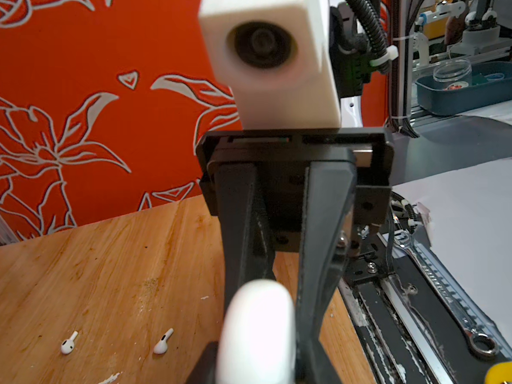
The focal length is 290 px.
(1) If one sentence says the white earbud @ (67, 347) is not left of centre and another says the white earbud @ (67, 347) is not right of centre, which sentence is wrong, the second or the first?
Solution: the first
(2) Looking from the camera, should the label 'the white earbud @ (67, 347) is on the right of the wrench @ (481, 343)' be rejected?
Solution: yes
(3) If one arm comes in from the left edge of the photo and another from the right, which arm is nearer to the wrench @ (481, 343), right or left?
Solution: right
